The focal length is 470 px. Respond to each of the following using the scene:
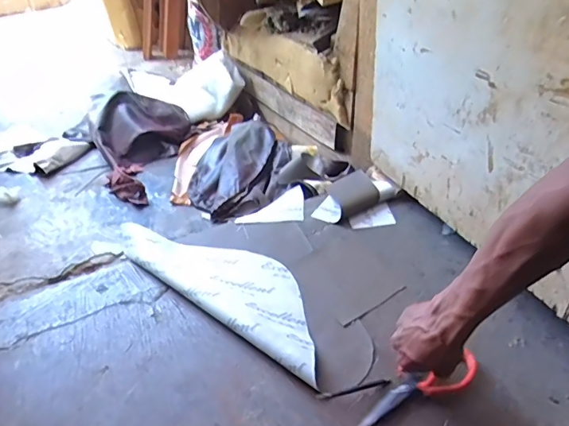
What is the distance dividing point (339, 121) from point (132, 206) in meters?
0.57

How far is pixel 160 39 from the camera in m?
2.08

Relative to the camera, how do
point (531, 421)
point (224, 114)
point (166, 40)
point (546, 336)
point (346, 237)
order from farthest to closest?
1. point (166, 40)
2. point (224, 114)
3. point (346, 237)
4. point (546, 336)
5. point (531, 421)

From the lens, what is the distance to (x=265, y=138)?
4.225 feet

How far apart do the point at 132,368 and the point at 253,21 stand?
974mm

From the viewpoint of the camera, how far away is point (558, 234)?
41.3cm

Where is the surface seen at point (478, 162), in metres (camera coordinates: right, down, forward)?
(0.304, -0.079, 0.733)

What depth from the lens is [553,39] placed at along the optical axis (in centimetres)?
54.6

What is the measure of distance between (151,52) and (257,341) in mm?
1760

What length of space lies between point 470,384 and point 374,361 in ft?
0.45

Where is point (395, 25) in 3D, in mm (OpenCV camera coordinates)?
(188, -316, 788)

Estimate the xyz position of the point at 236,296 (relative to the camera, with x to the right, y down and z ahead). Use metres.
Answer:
(-0.079, 0.138, 0.777)

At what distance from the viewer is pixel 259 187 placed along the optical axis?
1161 millimetres

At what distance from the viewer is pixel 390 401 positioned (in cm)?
63.0

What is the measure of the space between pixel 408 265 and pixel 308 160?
42.0cm

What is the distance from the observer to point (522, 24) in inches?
22.60

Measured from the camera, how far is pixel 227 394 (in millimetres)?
661

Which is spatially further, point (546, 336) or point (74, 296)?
point (74, 296)

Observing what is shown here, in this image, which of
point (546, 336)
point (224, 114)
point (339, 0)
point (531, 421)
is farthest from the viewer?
point (224, 114)

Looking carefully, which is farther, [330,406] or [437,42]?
[437,42]

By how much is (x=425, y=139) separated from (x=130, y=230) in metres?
0.57

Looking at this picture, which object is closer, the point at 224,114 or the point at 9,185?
the point at 9,185

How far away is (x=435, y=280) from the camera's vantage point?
777 millimetres
